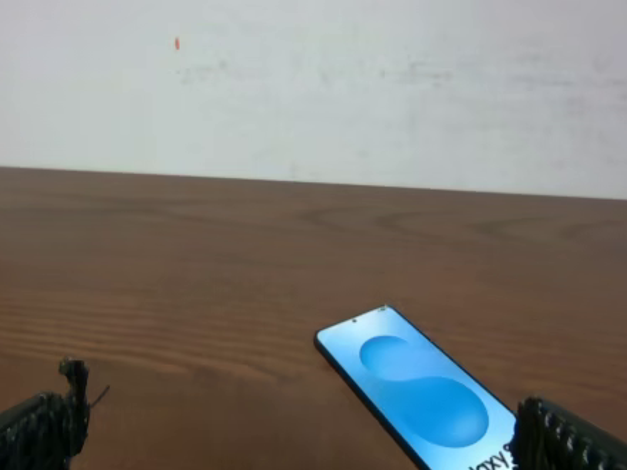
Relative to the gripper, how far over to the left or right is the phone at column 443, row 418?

0.091 m to the right

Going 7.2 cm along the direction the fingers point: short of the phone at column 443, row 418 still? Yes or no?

yes

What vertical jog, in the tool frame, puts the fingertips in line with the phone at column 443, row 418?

0.143 m down

